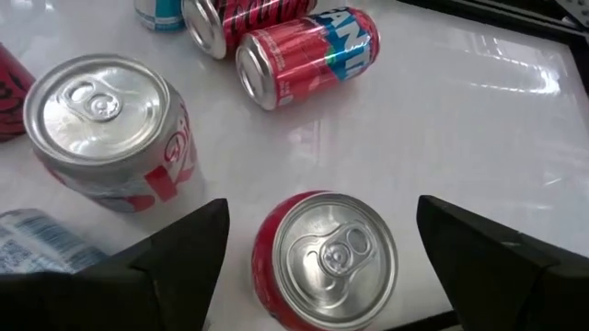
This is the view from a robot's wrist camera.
right shift needed to reach the silver can at (x=109, y=133)? Yes or no?

no

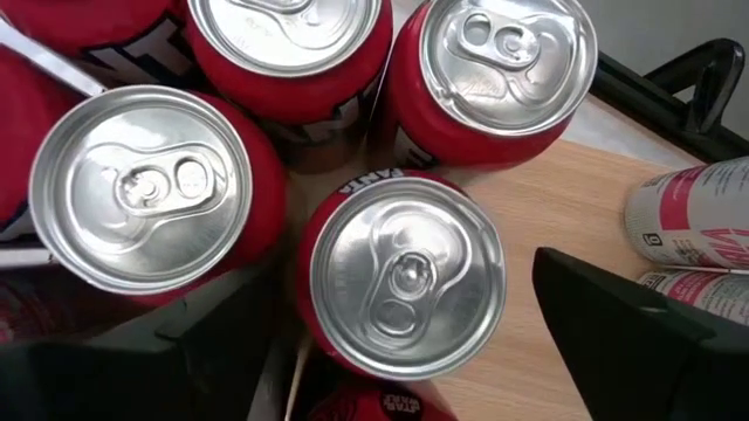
right shift needed to reach the pink-and-white cans at (x=691, y=216)? Yes or no?

yes

